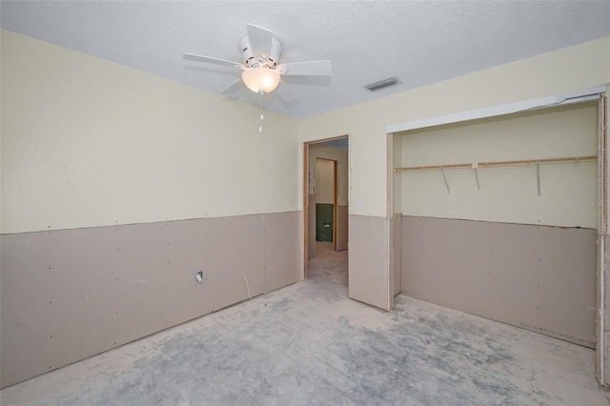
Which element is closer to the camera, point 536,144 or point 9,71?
point 9,71

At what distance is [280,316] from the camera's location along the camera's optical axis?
2805 millimetres

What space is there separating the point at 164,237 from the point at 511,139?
11.9ft

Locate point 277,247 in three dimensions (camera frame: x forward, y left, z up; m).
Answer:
(3.65, 0.38, -0.62)

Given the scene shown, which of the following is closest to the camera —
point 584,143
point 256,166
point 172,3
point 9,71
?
point 172,3

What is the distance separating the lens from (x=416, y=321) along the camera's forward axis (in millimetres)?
2721

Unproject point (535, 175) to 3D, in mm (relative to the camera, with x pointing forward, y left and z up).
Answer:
(2533, -2251, 266)

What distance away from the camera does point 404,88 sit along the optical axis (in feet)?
8.89

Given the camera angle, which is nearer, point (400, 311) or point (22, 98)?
point (22, 98)

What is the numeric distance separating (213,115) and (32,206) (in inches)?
67.0

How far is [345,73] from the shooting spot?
93.6 inches

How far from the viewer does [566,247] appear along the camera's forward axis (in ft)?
7.78

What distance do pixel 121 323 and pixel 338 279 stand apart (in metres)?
2.77

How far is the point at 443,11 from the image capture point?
5.17ft

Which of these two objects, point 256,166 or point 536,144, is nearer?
point 536,144

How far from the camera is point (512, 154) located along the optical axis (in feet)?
8.64

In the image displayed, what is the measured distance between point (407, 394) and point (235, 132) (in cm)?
293

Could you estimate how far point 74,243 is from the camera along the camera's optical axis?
2.05m

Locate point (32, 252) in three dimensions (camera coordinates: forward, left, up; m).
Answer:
(1.88, 1.97, -0.36)

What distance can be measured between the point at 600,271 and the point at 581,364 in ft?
2.53

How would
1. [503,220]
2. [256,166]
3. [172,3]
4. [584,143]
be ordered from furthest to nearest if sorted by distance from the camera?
[256,166]
[503,220]
[584,143]
[172,3]

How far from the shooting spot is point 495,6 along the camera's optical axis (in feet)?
5.05

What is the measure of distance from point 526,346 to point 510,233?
103 cm
